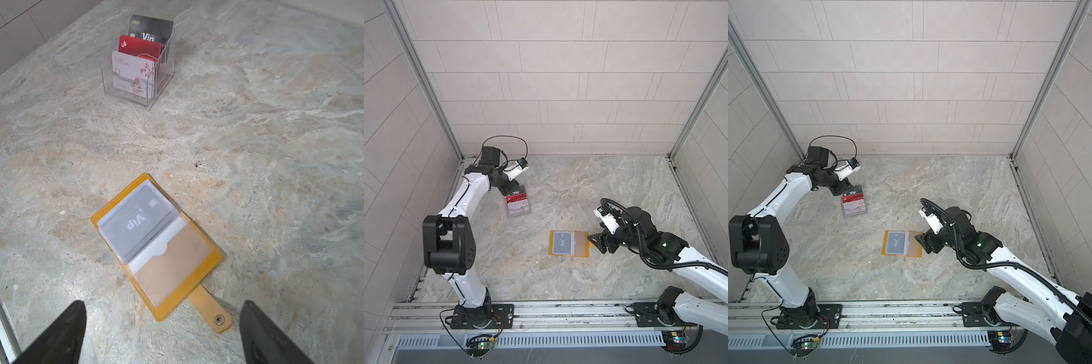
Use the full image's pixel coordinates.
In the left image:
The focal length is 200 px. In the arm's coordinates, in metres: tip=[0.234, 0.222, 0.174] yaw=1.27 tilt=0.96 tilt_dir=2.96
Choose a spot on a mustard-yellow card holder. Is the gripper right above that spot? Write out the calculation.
Mustard-yellow card holder: at (177, 268)
Going straight down, the gripper lands at: (179, 311)
Offset right in the picture: about 0.000 m
Offset up in the picture: about 0.043 m
Picture right, in the arm's axes = (cos(yaw), sin(yaw)) = (cos(1.27), sin(1.27)) = (0.296, 0.955)
Picture up, in the arm's axes = (-sin(yaw), cos(yaw)) = (-0.955, 0.296)
Move = offset right * picture right + offset up * picture up = 0.000 * (0.296, 0.955) + 0.043 * (-0.955, 0.296) = (-0.041, 0.013) m
Target = tip + move = (0.234, 0.222) + (-0.041, 0.013) = (0.193, 0.235) m
Distance to move = sqrt((-0.041)^2 + 0.013^2) = 0.043 m
Lined up (within 0.02 m)? 0.043 >= 0.02, so no
